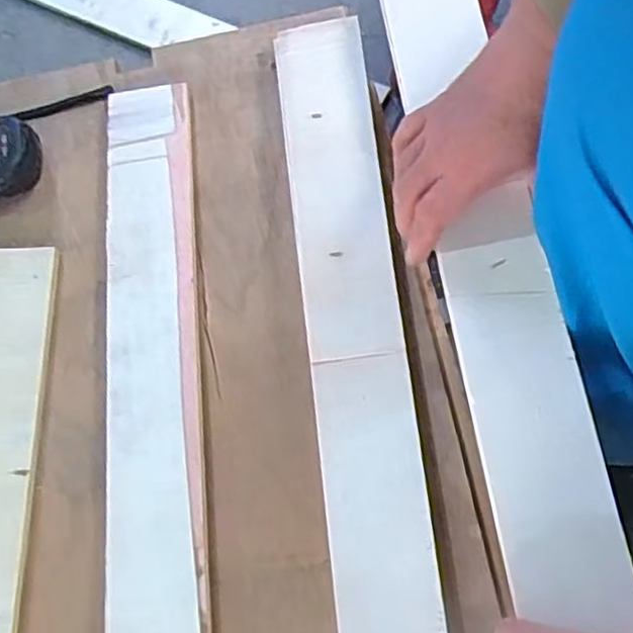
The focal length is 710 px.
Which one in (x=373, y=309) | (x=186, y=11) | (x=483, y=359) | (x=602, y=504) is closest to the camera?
(x=602, y=504)

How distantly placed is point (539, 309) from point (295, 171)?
232 millimetres

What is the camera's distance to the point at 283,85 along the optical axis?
61.4 cm

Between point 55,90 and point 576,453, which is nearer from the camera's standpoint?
point 576,453

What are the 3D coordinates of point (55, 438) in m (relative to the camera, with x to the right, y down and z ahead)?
(-0.202, 0.094, 0.548)

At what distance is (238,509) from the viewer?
50.9 cm

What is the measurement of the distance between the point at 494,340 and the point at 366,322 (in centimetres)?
9.9

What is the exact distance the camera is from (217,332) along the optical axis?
22.23 inches

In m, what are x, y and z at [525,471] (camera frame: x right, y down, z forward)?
(0.128, 0.095, 0.430)

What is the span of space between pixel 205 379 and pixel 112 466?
0.307ft

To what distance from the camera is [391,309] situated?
20.48 inches

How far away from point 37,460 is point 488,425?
0.339 metres

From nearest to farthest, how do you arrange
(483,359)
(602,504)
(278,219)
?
(602,504) < (483,359) < (278,219)

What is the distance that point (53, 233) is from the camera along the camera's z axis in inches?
23.82

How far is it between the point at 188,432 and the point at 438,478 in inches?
7.40

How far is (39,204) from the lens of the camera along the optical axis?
0.614m

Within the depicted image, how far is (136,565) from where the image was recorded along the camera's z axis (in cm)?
48.4

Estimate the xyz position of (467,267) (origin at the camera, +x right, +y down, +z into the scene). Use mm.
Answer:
(103, -33, 485)

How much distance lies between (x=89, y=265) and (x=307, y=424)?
0.743 feet

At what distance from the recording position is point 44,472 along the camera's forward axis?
53.9cm

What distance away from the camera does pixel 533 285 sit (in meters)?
0.470

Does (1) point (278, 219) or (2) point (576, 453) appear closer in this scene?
(2) point (576, 453)

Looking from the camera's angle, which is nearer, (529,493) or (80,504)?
(529,493)
